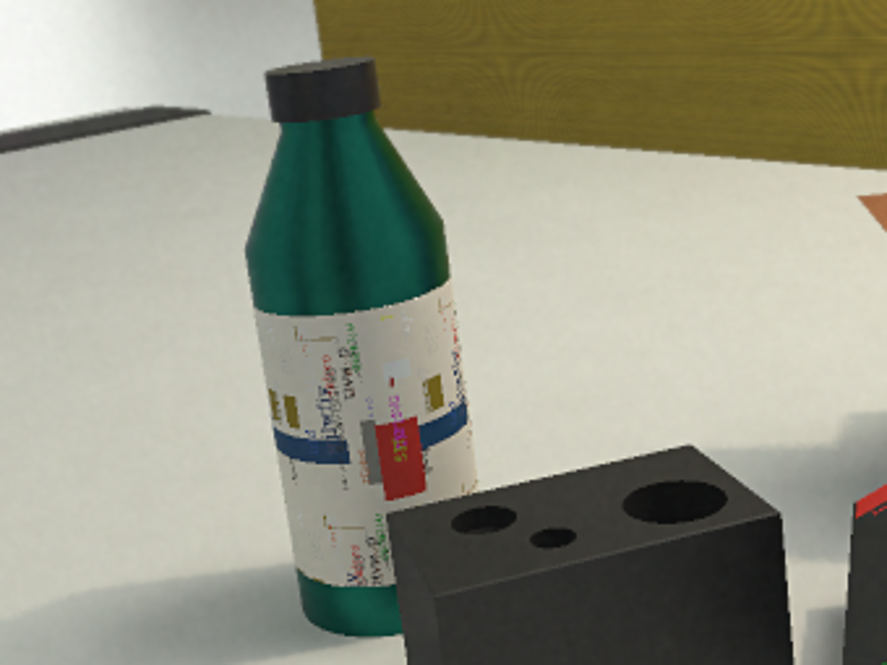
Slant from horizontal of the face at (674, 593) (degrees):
90 deg
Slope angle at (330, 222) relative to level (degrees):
64 deg
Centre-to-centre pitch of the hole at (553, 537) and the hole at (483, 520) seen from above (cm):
2 cm
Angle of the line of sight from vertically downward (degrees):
74 deg
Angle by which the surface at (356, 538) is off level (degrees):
90 deg
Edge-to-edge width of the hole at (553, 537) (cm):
1 cm
